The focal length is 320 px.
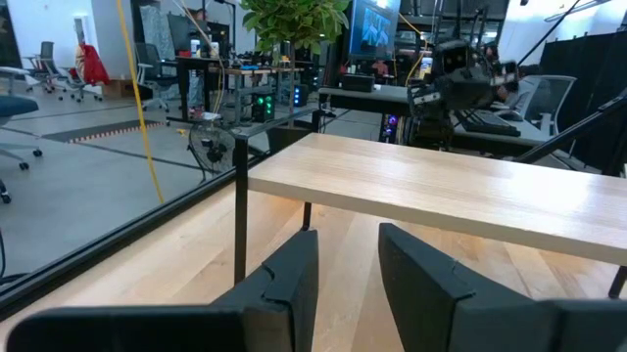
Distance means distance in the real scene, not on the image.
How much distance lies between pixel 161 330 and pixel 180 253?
390 millimetres

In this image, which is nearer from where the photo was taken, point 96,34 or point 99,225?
point 99,225

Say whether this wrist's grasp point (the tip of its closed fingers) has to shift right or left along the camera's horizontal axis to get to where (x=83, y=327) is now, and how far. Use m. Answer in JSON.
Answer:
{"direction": "left", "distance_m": 0.037}

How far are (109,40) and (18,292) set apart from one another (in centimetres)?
512.0

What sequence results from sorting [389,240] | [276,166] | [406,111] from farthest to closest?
[406,111] → [276,166] → [389,240]

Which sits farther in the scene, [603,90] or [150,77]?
[150,77]

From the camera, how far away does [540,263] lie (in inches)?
17.11

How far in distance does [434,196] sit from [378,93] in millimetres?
1018

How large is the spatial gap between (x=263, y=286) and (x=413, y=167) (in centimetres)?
27.7

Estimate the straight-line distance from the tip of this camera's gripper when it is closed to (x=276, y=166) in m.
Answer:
0.18

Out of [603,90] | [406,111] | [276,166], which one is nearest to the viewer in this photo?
[276,166]

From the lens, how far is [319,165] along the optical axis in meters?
0.30

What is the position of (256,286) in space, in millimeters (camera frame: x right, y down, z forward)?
(-12, 22, 66)

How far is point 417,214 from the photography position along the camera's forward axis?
8.92 inches

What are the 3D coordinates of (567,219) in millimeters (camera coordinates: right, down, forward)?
(183, 29, 228)

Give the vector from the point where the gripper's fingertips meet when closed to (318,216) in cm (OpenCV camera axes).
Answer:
(-0.6, 4.1, 40.3)

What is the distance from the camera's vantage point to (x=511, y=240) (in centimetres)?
21.0

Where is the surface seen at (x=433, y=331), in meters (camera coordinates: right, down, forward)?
(0.025, 0.033, 0.067)

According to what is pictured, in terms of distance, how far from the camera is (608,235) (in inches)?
8.25

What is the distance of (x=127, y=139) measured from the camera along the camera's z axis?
11.248 ft

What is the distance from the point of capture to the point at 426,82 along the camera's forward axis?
1.871 ft

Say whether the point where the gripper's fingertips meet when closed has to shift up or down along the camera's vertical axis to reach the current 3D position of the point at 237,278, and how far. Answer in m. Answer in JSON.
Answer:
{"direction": "down", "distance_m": 0.072}

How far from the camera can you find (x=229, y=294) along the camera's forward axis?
0.207ft

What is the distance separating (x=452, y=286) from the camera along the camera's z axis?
6.3 cm

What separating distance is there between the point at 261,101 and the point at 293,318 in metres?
3.58

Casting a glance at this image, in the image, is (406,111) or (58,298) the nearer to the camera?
(58,298)

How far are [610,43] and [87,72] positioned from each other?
5.81 meters
